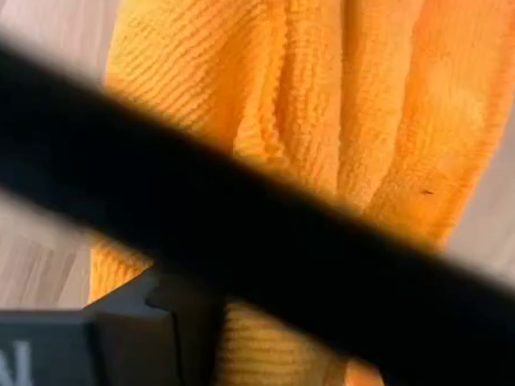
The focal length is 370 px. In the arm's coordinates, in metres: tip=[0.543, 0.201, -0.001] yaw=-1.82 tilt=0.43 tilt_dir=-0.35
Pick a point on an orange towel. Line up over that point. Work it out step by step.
Orange towel: at (331, 49)
Spot straight below the gripper: (289, 244)
Gap right in the image ~ 0.011 m
Gap up in the image ~ 0.055 m
Image right, in the arm's axes = (cos(yaw), sin(yaw)) = (cos(-1.82), sin(-1.82)) = (-0.247, -0.969)
Image up, in the arm's axes = (-sin(yaw), cos(yaw)) = (0.969, -0.247)
Move = gap right * image right + gap up * image up = 0.011 * (-0.247, -0.969) + 0.055 * (0.969, -0.247) = (0.051, -0.024) m
Target = tip + move = (0.543, 0.201) + (0.051, -0.024) = (0.594, 0.177) m
Distance to move = sqrt(0.051**2 + (-0.024)**2) = 0.056 m
Lined up before moving (within 0.02 m)? 0.056 >= 0.02, so no
